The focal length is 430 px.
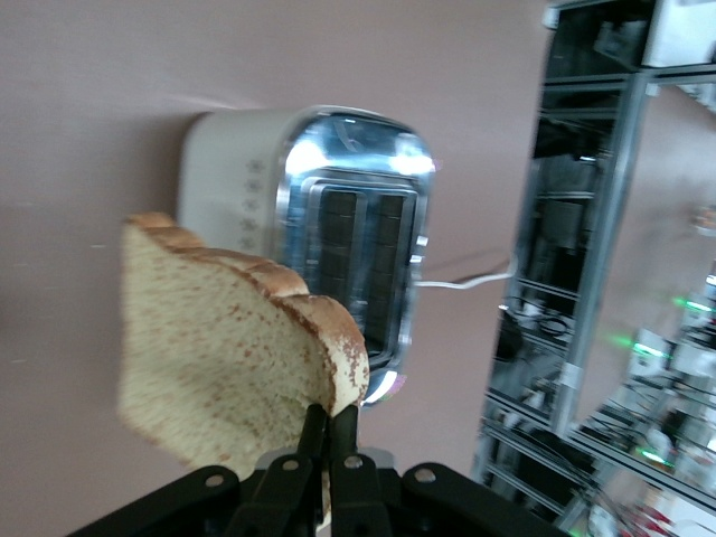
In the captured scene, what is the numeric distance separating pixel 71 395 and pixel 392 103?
47.0 centimetres

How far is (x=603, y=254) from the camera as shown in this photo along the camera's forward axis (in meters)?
1.287

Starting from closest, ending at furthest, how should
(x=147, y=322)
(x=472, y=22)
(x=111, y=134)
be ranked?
1. (x=147, y=322)
2. (x=111, y=134)
3. (x=472, y=22)

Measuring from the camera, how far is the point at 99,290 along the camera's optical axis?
372mm

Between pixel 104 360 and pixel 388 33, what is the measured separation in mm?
471

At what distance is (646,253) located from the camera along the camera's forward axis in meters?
1.545

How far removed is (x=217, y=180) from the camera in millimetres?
324

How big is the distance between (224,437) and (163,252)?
79 mm

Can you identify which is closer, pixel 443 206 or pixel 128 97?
pixel 128 97

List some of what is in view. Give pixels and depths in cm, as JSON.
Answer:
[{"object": "brown crust", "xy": [279, 279], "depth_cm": 16.1}]

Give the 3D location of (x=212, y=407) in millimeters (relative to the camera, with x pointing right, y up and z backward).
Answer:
(-61, -57, -177)

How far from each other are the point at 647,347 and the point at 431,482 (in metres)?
2.071

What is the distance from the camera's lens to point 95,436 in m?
0.402

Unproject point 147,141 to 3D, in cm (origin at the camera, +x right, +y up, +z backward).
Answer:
(-18.3, 11.1, -36.9)

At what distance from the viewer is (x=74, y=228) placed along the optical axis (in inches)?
13.74

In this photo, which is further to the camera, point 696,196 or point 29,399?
point 696,196

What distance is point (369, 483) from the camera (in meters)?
0.106

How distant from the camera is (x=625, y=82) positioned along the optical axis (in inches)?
47.00
